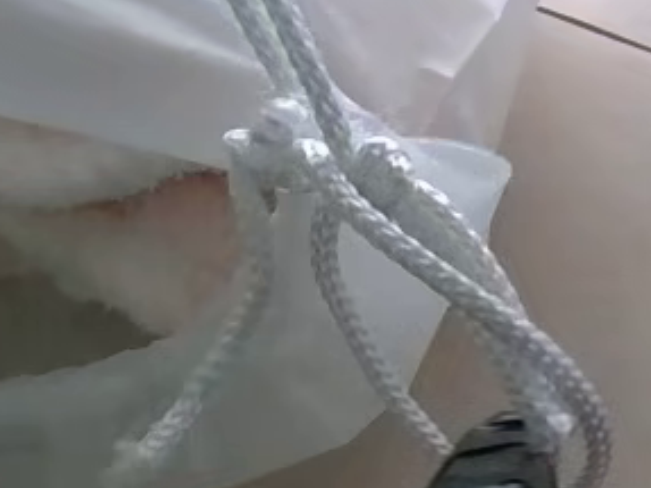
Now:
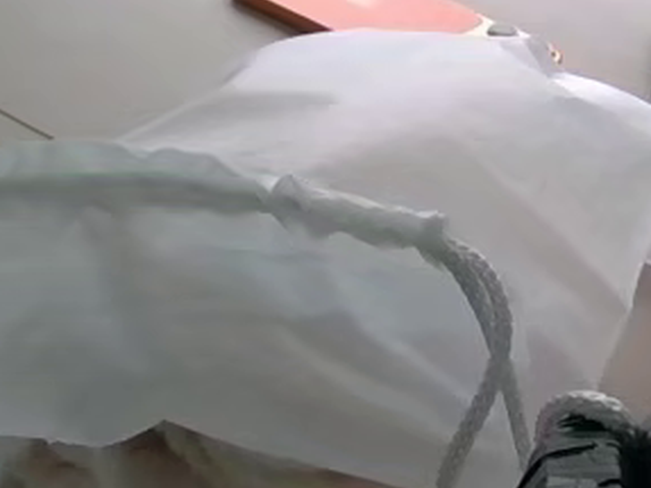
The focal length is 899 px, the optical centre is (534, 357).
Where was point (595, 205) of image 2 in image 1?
out of view
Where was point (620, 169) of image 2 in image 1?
out of view
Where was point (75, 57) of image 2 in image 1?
out of view
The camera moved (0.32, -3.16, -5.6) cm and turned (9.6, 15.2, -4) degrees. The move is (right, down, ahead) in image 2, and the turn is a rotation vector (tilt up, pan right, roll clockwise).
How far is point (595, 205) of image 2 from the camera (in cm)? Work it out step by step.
Same point in image 1: out of view, so can't triangulate
Estimated depth ~ 23.5 cm
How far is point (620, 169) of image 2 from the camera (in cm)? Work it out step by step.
Same point in image 1: out of view, so can't triangulate
Estimated depth ~ 25.0 cm
